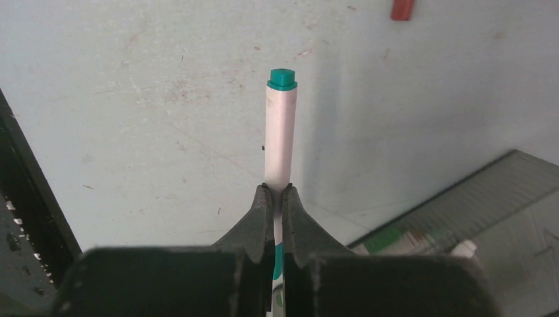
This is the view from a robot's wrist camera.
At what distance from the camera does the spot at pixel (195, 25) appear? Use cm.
About 16.9 centimetres.

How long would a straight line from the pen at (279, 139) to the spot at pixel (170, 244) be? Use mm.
About 160 millimetres.

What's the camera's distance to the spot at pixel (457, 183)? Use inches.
About 9.2 inches.

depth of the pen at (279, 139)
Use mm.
About 125 millimetres.

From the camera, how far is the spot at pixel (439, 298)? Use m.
About 0.030 metres.

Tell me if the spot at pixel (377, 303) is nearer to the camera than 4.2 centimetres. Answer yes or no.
Yes.

